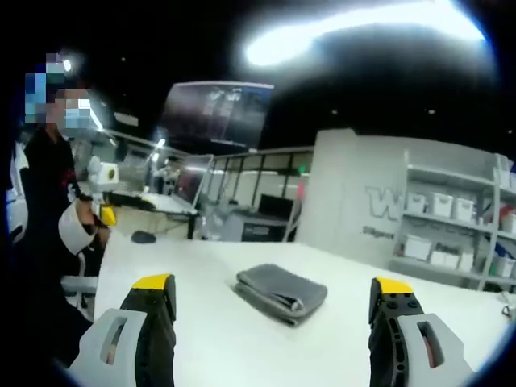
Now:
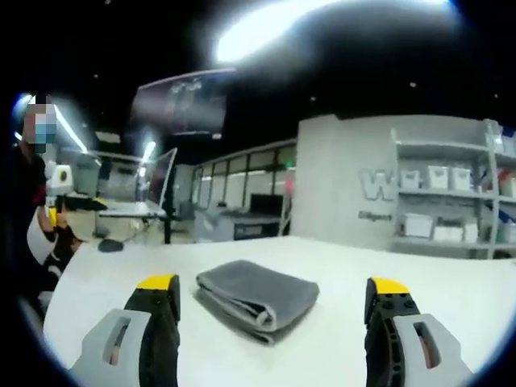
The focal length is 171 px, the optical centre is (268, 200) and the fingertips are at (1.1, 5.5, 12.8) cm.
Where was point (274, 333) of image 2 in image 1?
[298, 319]
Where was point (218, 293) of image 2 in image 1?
[255, 288]
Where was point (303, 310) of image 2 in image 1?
[315, 306]
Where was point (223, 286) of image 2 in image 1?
[258, 282]
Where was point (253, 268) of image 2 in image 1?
[280, 271]
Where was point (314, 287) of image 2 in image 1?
[324, 289]
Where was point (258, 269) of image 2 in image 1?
[282, 271]
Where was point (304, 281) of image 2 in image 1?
[316, 284]
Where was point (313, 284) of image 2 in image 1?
[323, 286]
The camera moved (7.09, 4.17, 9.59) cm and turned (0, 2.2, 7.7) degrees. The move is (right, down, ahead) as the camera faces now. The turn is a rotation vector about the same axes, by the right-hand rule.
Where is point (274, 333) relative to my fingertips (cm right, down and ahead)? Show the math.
In image 1: (298, 319)
Lens distortion: too large to triangulate
Depth ≈ 20.2 cm
Right of the camera ≈ 0.9 cm
Down from the camera ≈ 20.2 cm
Offset = (right, down, depth) − fingertips = (0.9, 20.2, 20.2) − (1.1, 5.5, 12.8) = (-0.2, 14.7, 7.4) cm
Would closing now pinch that exact spot? no
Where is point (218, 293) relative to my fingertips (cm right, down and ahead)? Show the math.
In image 1: (255, 288)
Lens distortion: too large to triangulate
Depth ≈ 24.3 cm
Right of the camera ≈ -8.3 cm
Down from the camera ≈ 15.3 cm
Offset = (right, down, depth) − fingertips = (-8.3, 15.3, 24.3) − (1.1, 5.5, 12.8) = (-9.4, 9.8, 11.5) cm
Would closing now pinch that exact spot? no
